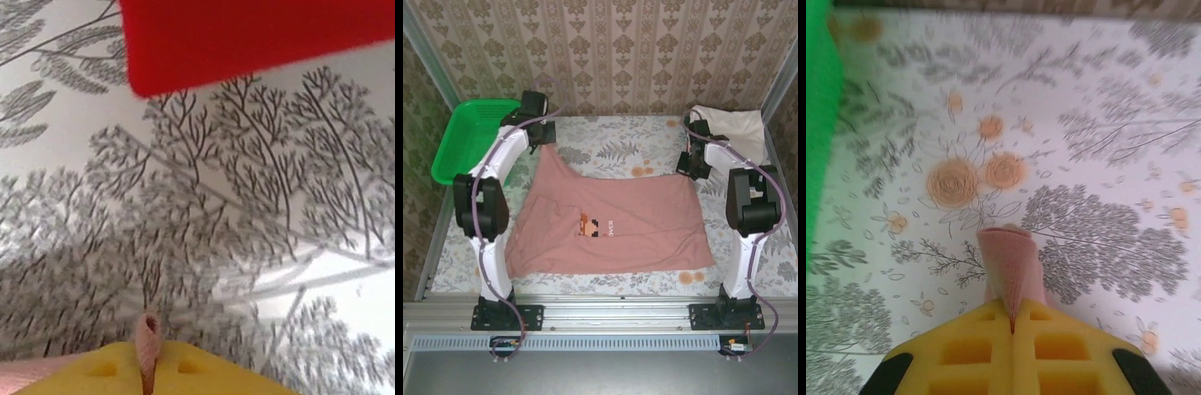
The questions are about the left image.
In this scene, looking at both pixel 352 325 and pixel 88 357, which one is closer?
pixel 88 357

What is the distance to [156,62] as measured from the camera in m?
0.071

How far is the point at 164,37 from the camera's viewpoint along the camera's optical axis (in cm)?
6.7

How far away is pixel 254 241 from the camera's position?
0.379ft

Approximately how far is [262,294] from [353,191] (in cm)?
3.0

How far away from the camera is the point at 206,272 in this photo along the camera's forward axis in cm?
11.7

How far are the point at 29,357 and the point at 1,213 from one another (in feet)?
0.122

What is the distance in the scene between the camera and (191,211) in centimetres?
11.4

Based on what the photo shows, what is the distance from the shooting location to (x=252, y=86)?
108 millimetres

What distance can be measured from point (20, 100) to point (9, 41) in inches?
0.53

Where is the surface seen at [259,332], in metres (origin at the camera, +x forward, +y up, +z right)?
(0.120, -0.031, 0.014)

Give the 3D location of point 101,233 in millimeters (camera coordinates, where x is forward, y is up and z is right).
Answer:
(116, -8, -22)

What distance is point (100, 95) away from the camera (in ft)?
0.360

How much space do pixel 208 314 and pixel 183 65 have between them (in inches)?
2.62

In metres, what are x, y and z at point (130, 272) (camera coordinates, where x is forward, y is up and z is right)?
(0.118, -0.017, -0.016)

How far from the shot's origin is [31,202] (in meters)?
0.115

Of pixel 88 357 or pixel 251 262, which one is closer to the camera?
pixel 88 357

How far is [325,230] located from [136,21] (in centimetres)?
6.7

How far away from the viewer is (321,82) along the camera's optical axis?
10.8cm

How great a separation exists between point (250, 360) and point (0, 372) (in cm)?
5.9

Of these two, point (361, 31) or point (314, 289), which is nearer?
point (361, 31)
